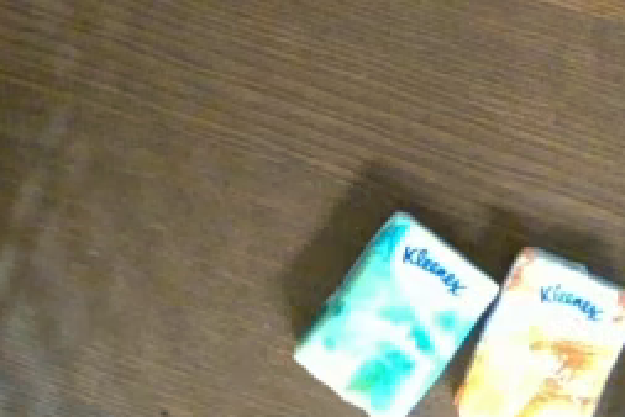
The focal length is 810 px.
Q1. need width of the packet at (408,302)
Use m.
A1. Close to 0.052 m.

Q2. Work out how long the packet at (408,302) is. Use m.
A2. I'd put the packet at (408,302) at 0.075 m.

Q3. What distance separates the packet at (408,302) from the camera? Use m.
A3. 0.327 m from the camera.

